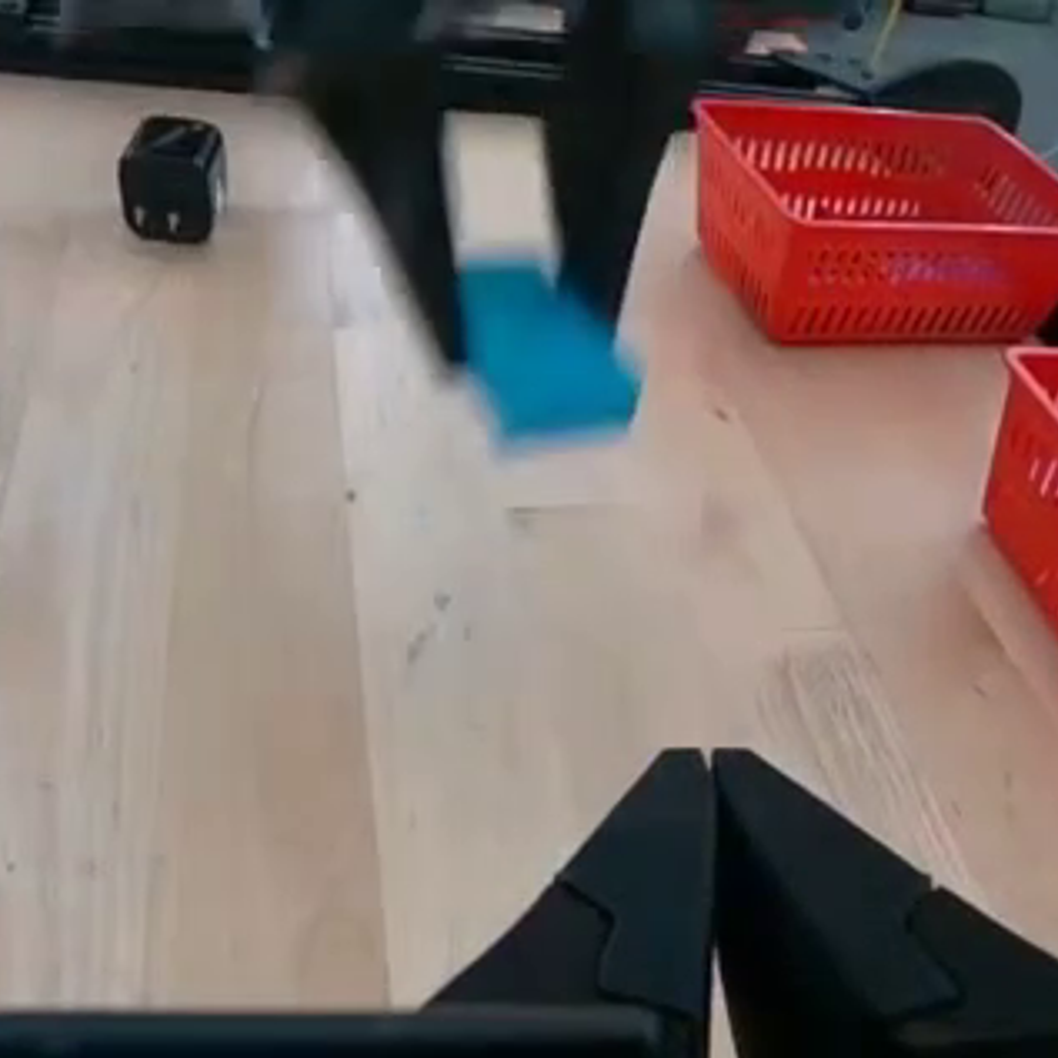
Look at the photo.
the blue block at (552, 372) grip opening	35 millimetres
